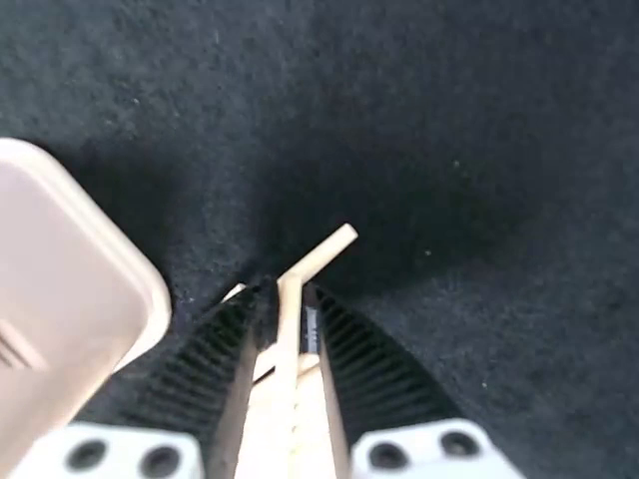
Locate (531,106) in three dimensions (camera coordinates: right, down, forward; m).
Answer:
(0.046, -0.027, 0.096)

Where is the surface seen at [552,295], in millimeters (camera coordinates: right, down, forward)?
(58, 15, 111)

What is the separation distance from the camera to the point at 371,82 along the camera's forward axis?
100mm

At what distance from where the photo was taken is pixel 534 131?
98 millimetres

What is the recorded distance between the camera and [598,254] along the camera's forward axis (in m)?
0.105

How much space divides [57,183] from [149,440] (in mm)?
75

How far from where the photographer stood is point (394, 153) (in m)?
0.105

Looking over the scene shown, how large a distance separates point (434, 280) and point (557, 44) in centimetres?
5.8

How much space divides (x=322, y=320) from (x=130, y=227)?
0.059 m

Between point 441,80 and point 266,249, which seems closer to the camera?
point 441,80

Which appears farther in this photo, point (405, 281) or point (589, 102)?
point (405, 281)

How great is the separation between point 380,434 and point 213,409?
0.103 ft

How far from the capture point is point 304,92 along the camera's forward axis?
10.4cm

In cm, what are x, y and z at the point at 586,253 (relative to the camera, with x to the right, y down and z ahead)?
(6.3, 0.5, 10.6)

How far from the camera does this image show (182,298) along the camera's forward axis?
132 mm

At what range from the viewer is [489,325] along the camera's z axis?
0.383 ft

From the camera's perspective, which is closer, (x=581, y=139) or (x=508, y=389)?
(x=581, y=139)

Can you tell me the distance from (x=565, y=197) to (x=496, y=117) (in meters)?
0.024

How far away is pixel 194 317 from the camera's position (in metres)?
0.134

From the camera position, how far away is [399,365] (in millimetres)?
97

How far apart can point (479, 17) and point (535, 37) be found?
12 millimetres
